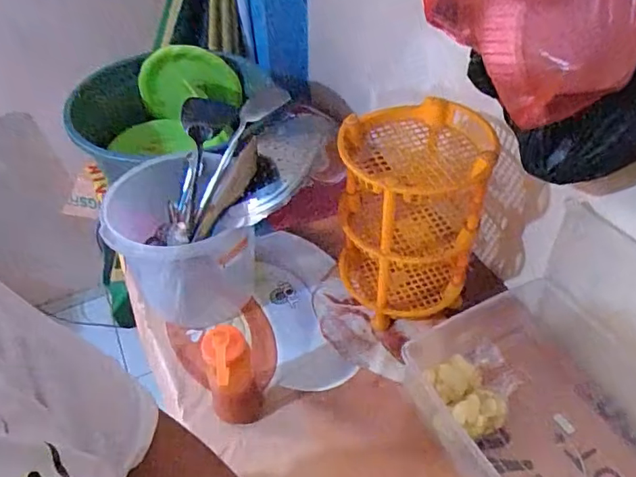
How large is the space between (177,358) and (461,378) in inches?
18.47

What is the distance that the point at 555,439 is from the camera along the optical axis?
2.547ft

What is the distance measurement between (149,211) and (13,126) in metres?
0.85

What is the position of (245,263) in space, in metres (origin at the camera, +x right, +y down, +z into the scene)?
(-0.145, 0.049, 1.025)

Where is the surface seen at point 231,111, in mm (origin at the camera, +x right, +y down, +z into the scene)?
(-151, -222, 905)

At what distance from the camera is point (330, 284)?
38.72 inches

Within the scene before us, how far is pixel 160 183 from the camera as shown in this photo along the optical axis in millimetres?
926

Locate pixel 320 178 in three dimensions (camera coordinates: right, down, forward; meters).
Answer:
(0.005, -0.137, 1.186)

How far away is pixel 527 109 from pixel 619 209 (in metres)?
0.23

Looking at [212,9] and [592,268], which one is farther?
[212,9]

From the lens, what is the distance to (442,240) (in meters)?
0.86

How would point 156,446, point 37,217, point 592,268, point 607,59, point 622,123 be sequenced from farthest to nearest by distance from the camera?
1. point 37,217
2. point 592,268
3. point 622,123
4. point 607,59
5. point 156,446

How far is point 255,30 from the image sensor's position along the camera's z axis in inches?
63.17

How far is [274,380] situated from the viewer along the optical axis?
2.806ft

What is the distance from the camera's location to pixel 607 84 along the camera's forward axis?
520 millimetres

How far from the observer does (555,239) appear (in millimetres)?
800

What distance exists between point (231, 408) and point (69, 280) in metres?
1.02

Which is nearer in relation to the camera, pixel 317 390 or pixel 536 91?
pixel 536 91

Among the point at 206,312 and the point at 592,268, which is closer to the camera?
the point at 592,268

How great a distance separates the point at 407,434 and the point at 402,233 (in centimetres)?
32.3

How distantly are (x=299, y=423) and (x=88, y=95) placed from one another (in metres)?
0.91

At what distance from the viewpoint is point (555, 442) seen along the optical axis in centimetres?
77.4

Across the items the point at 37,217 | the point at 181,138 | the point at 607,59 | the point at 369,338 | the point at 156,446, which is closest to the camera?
the point at 156,446
